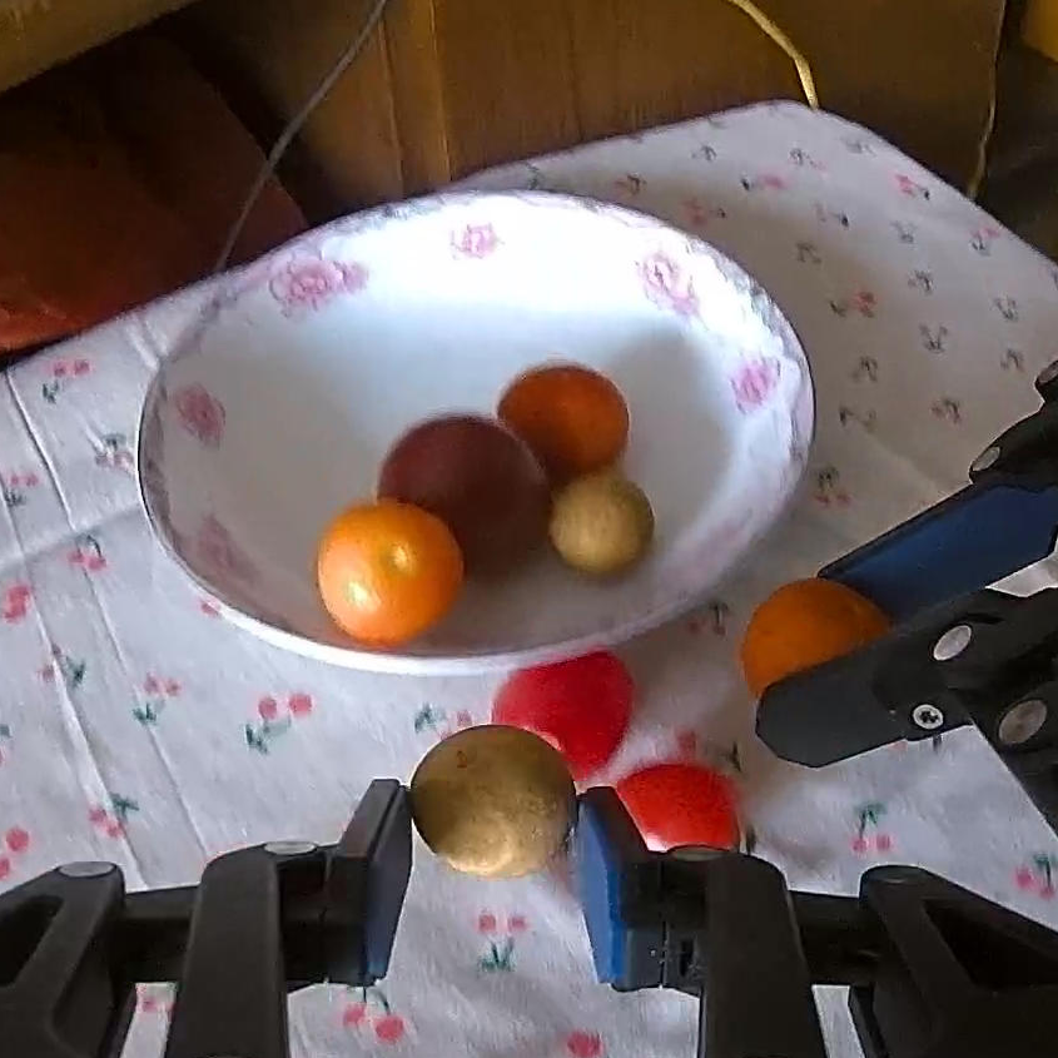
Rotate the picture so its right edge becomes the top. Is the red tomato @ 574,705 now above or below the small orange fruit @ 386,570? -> Above.
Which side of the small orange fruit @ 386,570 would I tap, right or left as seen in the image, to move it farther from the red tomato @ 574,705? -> Right.
